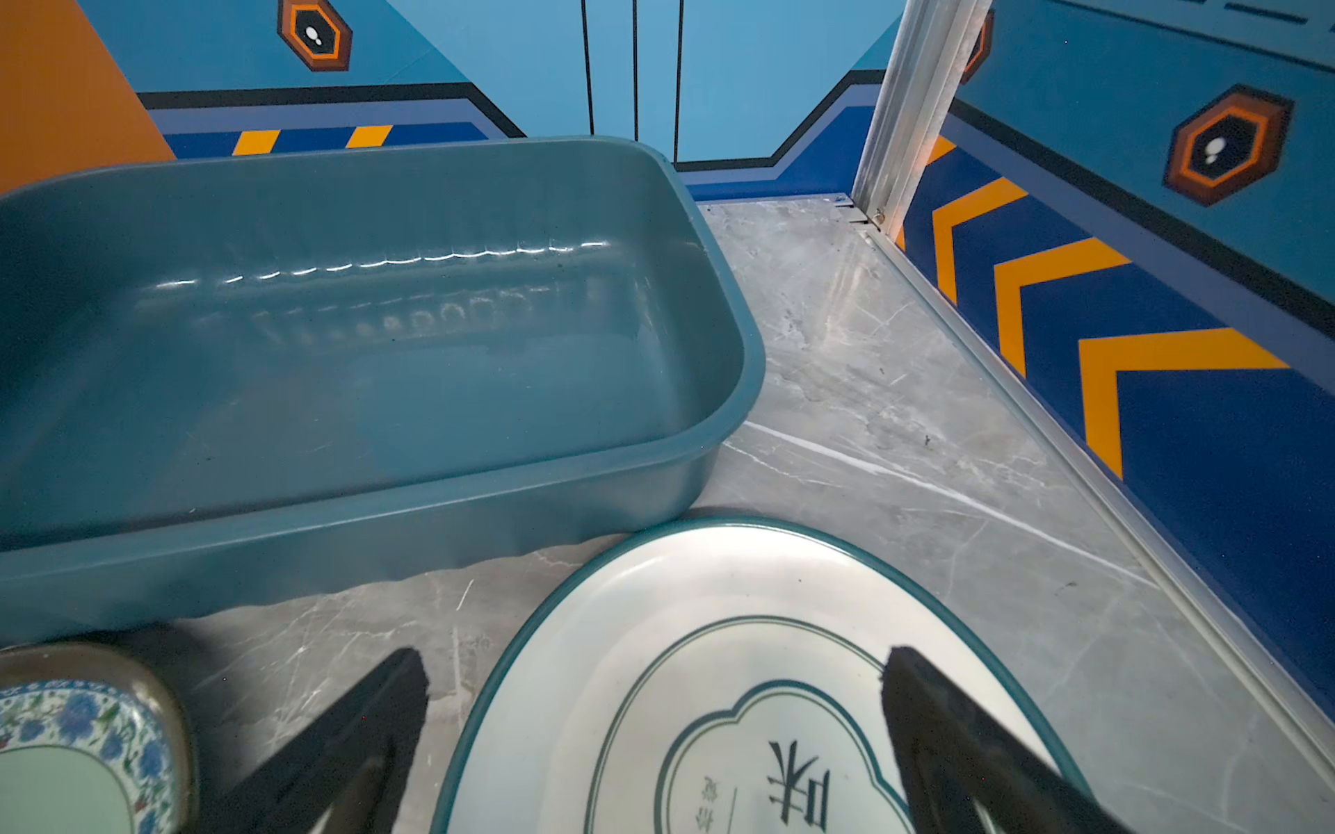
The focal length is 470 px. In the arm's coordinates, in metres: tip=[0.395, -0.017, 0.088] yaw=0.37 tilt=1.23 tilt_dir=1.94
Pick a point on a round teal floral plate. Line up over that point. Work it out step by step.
Round teal floral plate: pixel (94, 734)
Where the gripper would land: (645, 752)
Gap right in the image ≈ -0.177 m
Gap up in the image ≈ 0.004 m
Image right, in the arm's axes = (cos(yaw), sin(yaw)) = (cos(0.37), sin(0.37)) = (0.932, 0.362)
Image up, in the arm's axes = (-sin(yaw), cos(yaw)) = (-0.362, 0.932)
Move = gap right * image right + gap up * image up = -0.177 * (0.932, 0.362) + 0.004 * (-0.362, 0.932) = (-0.166, -0.060) m
Target = tip + move = (0.395, -0.017) + (-0.166, -0.060) = (0.229, -0.077) m
Distance to move = sqrt((-0.166)^2 + (-0.060)^2) = 0.177 m
Lined up before moving (within 0.02 m)? 0.177 >= 0.02, so no
